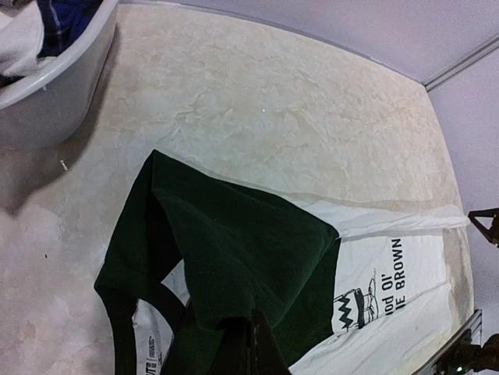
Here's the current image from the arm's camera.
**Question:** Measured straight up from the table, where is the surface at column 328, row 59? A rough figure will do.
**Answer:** 0 cm

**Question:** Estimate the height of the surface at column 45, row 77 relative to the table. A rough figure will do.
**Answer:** 15 cm

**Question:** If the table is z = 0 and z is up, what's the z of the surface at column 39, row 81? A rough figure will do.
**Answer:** 15 cm

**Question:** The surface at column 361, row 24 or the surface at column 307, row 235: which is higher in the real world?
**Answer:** the surface at column 361, row 24

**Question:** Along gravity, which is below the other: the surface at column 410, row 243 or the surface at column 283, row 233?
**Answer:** the surface at column 410, row 243

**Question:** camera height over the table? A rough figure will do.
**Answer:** 29 cm

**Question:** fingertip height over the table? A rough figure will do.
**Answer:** 20 cm

